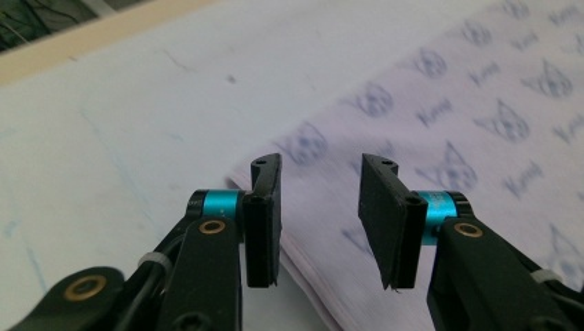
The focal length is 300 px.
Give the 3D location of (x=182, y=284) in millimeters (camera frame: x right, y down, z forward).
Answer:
(-20, 21, 53)

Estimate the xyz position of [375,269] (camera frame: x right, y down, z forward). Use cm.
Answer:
(4.0, 5.0, 14.4)

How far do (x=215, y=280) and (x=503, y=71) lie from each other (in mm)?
226

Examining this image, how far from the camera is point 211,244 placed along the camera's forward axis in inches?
2.55

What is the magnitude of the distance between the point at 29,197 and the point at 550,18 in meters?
0.37

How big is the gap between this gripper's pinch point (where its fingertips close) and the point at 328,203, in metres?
0.05

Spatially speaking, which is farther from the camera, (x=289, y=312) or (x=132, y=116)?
(x=132, y=116)

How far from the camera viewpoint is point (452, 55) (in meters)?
0.20

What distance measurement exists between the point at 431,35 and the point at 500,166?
5.38 inches

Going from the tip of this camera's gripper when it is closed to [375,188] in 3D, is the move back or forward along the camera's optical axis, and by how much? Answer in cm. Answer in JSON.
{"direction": "back", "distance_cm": 2.1}

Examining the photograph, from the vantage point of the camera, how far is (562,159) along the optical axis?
0.16m

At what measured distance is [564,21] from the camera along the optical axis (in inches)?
9.08

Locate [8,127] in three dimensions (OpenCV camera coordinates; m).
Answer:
(-0.178, -0.024, 0.187)

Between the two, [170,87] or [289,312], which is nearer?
[289,312]

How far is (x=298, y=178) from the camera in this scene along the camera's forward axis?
16.9 centimetres

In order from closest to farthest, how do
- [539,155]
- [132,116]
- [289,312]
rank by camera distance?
[289,312] < [539,155] < [132,116]

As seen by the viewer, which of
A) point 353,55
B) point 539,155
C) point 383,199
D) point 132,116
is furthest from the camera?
point 353,55

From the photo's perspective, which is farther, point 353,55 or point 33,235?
point 353,55

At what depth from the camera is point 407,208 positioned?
7.3 centimetres

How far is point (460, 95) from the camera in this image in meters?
0.18

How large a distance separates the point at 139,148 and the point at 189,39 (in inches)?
4.18

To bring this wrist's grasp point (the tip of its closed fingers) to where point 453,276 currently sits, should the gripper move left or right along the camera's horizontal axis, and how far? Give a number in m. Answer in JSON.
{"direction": "right", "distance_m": 0.025}

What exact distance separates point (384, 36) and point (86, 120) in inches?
8.92

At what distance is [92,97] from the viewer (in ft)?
0.66

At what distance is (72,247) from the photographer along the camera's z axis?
14.7 centimetres

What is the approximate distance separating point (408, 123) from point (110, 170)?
0.17m

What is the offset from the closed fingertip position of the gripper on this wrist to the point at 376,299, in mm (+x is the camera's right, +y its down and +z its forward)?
(29, 54, 23)
